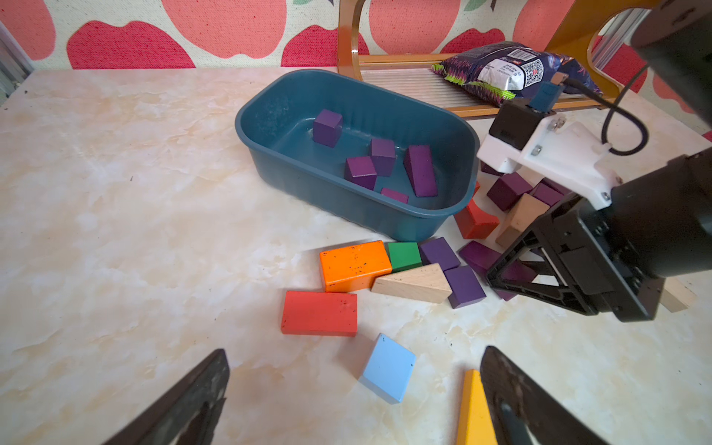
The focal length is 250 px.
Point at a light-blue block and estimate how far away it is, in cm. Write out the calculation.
Position in the image: (389, 366)
Edges: (368, 360), (409, 379)
Span in pixels = sqrt((409 - 368)**2 + (379 - 360)**2) = 45 px
Physical span ~ 2.9 cm
Depth = focal length * physical span / span in pixels = 250 * 2.9 / 45 = 16.1 cm
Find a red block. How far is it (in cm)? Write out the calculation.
Position in the image: (317, 312)
Edges: (283, 312), (357, 315)
Span in pixels = sqrt((357 - 283)**2 + (315 - 312)**2) = 74 px
Physical span ~ 5.9 cm
Depth = focal length * physical span / span in pixels = 250 * 5.9 / 74 = 19.9 cm
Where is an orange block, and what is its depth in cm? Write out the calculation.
Position in the image: (352, 266)
Edges: (323, 274), (389, 260)
Span in pixels = sqrt((389 - 323)**2 + (274 - 260)**2) = 67 px
Physical span ~ 5.8 cm
Depth = focal length * physical span / span in pixels = 250 * 5.8 / 67 = 21.6 cm
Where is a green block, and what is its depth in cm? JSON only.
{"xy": [404, 252], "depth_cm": 24.0}
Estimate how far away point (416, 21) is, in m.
0.49
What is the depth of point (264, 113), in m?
0.29
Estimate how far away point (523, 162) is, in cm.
17.3
